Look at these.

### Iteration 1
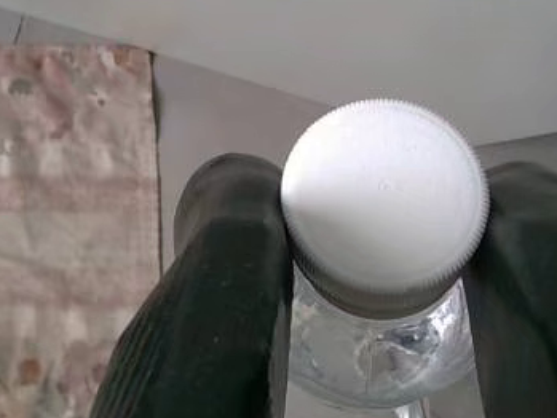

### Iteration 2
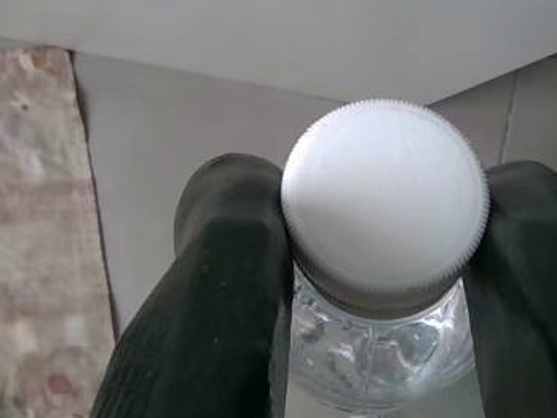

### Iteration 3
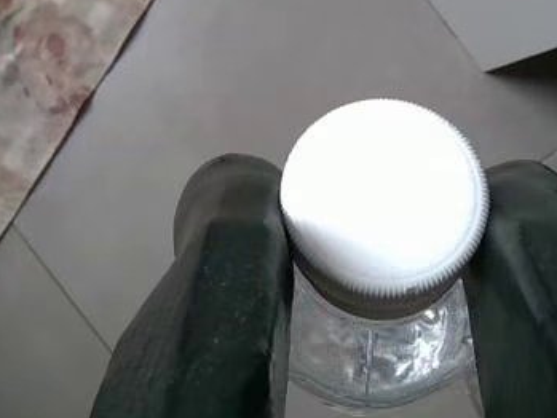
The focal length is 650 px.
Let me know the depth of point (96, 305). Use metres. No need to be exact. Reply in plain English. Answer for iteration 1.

It's roughly 0.68 m from the lens.

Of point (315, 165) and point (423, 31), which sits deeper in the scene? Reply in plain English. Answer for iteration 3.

I'd go with point (423, 31).

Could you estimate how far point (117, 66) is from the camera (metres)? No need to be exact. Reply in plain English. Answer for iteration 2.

0.65 m from the camera.

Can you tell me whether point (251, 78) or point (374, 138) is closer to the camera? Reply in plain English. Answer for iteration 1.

The closer one is point (374, 138).

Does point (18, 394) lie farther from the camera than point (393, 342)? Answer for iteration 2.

yes

